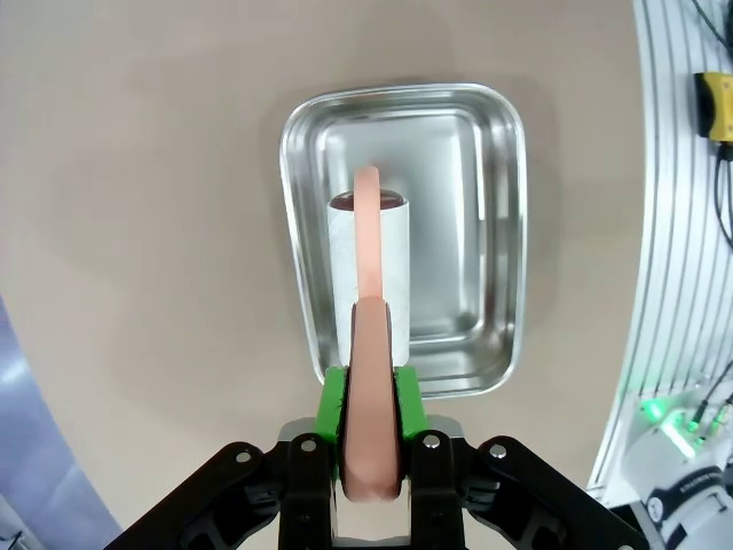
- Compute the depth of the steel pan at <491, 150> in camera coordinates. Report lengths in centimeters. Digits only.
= 24.1
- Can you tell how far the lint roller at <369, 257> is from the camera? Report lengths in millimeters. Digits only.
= 177
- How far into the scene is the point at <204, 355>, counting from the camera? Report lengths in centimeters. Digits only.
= 32.1
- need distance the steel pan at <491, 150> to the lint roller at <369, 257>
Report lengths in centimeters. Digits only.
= 12.3
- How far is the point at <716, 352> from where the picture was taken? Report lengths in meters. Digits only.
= 0.462
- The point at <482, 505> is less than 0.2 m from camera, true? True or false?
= true
